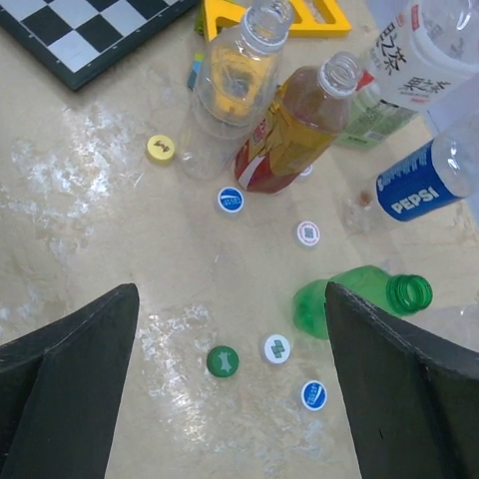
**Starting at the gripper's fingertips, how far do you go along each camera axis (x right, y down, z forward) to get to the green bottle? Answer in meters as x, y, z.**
(0.127, 0.019, 0.143)

